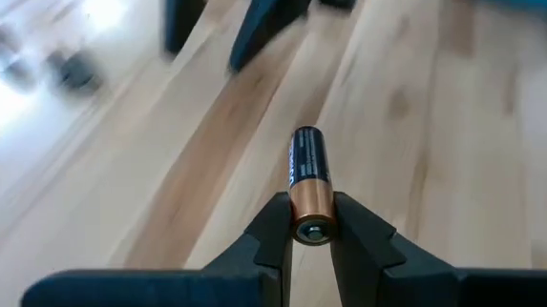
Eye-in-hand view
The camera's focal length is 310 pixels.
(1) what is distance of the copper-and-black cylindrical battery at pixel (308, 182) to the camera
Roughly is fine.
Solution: ~98mm.
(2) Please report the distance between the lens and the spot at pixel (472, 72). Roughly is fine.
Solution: ~312mm.
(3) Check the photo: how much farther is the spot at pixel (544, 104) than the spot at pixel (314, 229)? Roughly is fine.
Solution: ~209mm.
